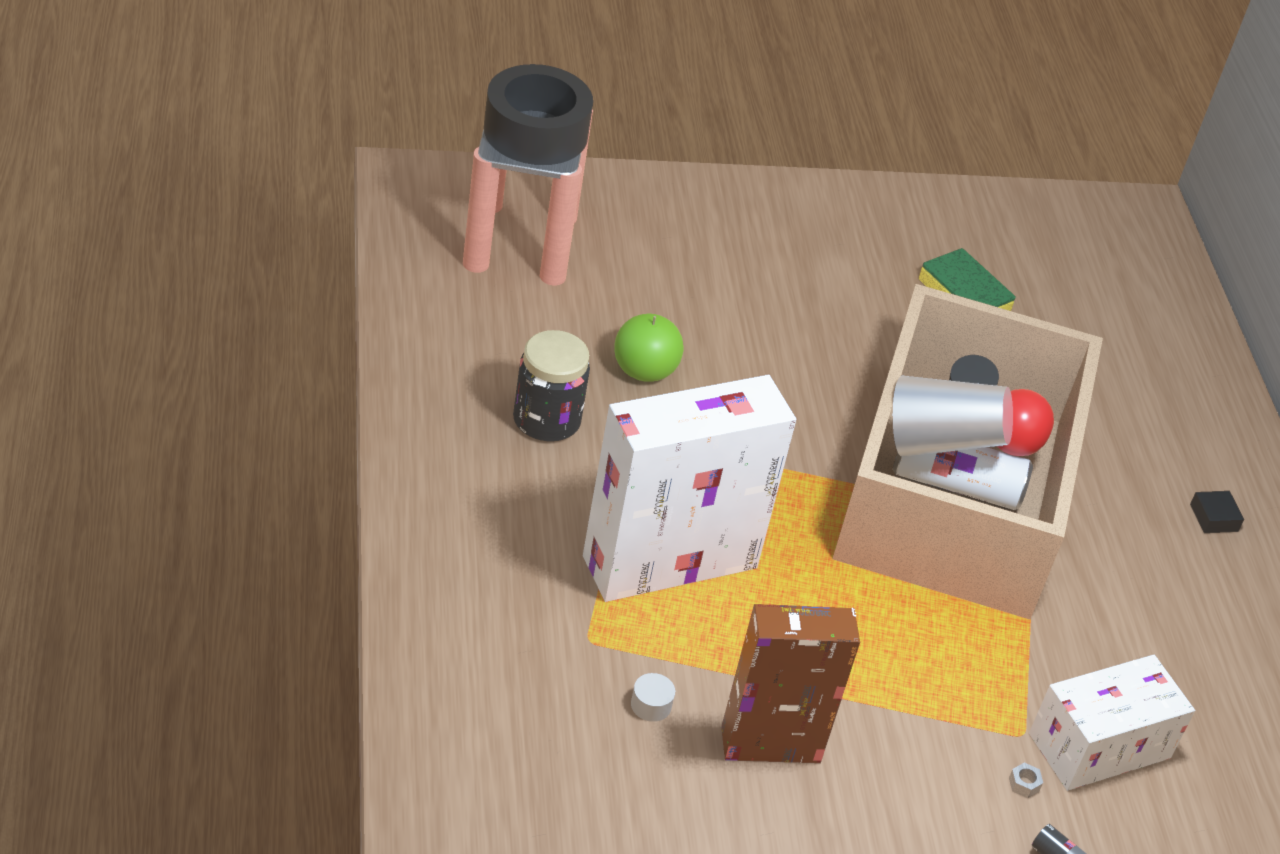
From the look of it, pixel (896, 390) is 2.09 metres from the camera.
The depth of the box at (789, 683) is 1.83 metres.
Pixel (930, 373) is at a depth of 2.28 metres.
Pixel (913, 107) lies at roughly 3.79 metres from the camera.
Measured from the camera, the nut at (1028, 774) is 1.93 metres away.
Measured from the camera, pixel (1132, 743) is 1.92 metres away.
